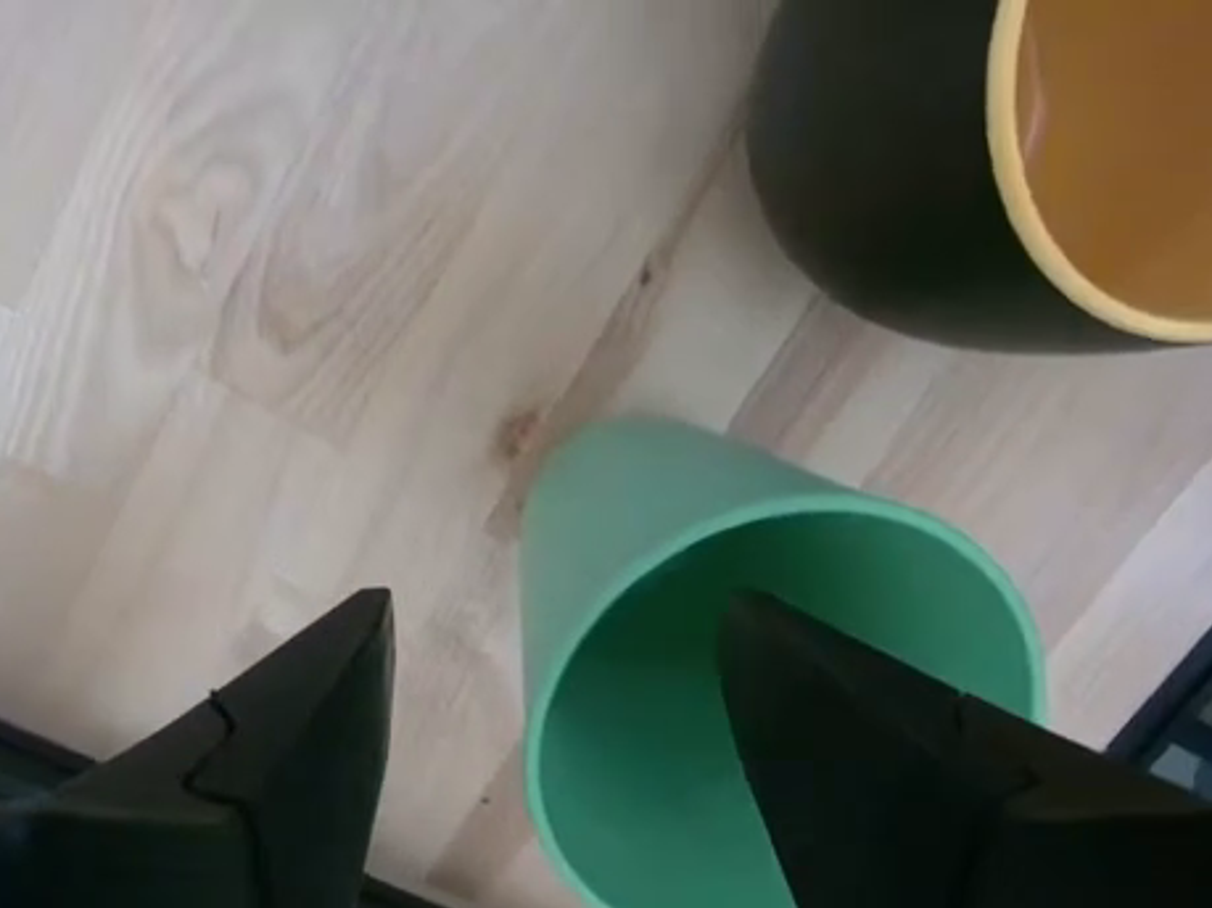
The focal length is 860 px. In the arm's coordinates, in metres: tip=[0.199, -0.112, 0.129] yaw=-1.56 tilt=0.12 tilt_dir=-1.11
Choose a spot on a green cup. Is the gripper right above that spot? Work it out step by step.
Green cup: pixel (672, 518)
Where the gripper would land: (466, 407)
Offset right in the image ≈ 0.024 m
Offset up in the image ≈ 0.004 m
Image right, in the arm's axes = (cos(yaw), sin(yaw)) = (cos(-1.56), sin(-1.56)) = (0.011, -1.000)
Image up, in the arm's axes = (-sin(yaw), cos(yaw)) = (1.000, 0.011)
Move = offset right · image right + offset up · image up = 0.024 · (0.011, -1.000) + 0.004 · (1.000, 0.011) = (0.004, -0.024) m
New position = tip + move = (0.199, -0.112) + (0.004, -0.024) = (0.203, -0.136) m
Length of the move = √(0.004² + (-0.024)²) = 0.024 m
Lined up (within 0.02 m)? 0.024 ≥ 0.02, so no
